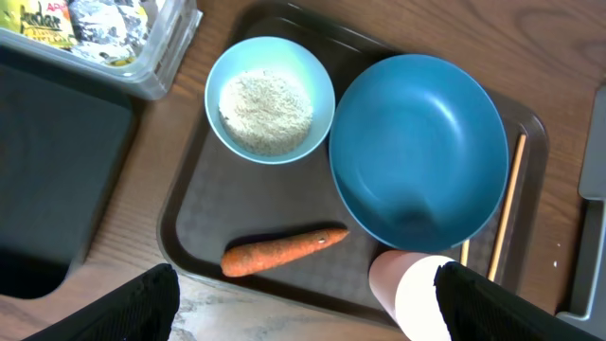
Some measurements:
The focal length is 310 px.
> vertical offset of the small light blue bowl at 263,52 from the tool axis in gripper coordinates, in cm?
4.4 cm up
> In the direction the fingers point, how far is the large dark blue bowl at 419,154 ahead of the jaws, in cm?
26.0 cm
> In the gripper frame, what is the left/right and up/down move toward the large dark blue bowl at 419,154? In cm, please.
13.4 cm to the right; 6.8 cm down
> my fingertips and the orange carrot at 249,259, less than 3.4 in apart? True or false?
false
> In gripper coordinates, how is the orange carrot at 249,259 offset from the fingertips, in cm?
5.1 cm to the left; 12.7 cm down; 15.0 cm forward
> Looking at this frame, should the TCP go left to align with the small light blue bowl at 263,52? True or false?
true
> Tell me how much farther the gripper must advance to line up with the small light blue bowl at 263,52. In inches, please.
9.8 in
